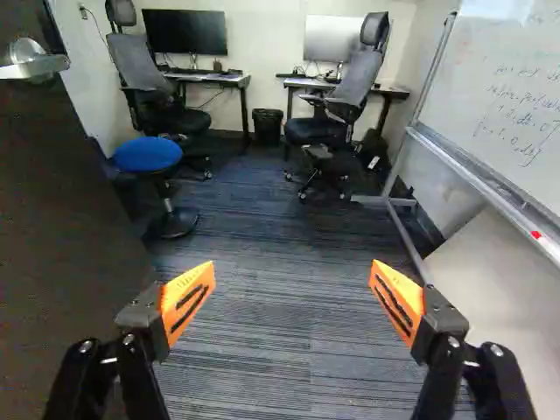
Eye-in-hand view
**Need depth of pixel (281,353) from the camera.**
0.90 m

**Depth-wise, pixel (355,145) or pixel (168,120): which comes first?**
pixel (168,120)

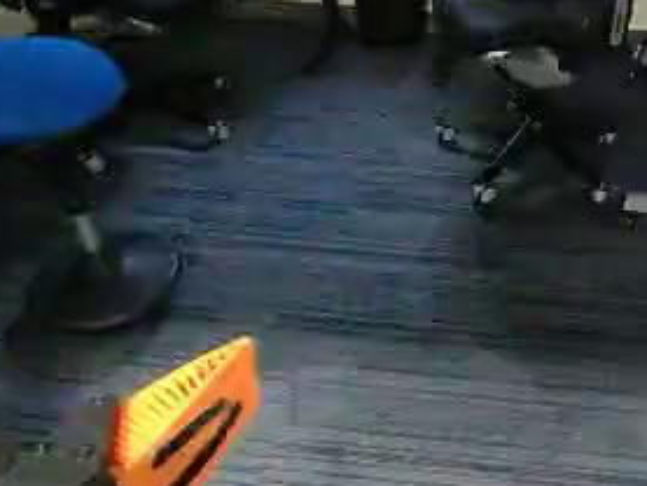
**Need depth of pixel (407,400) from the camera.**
1.16 m

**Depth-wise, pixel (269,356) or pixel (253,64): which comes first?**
pixel (269,356)

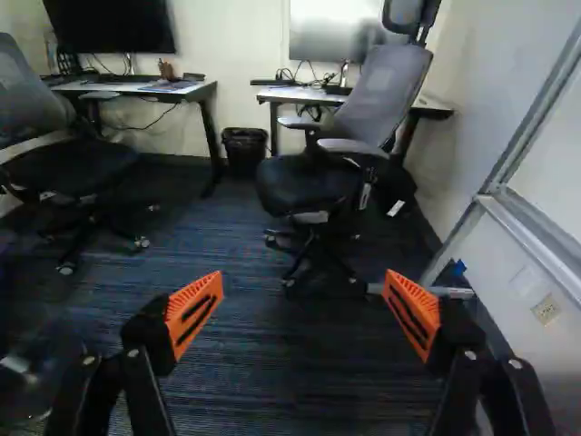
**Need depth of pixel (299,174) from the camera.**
1.01 m

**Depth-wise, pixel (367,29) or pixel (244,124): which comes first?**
pixel (367,29)

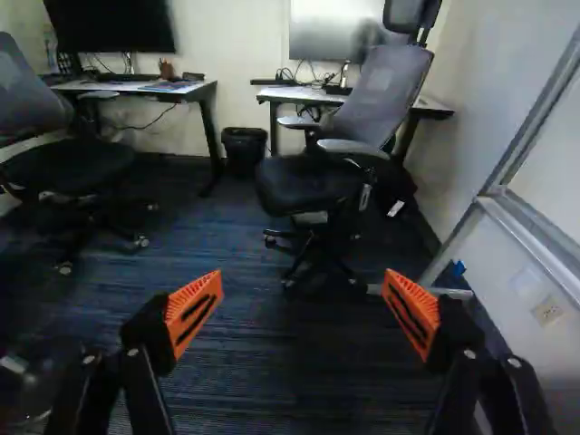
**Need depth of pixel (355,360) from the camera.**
0.91 m

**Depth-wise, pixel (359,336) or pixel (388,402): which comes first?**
pixel (388,402)

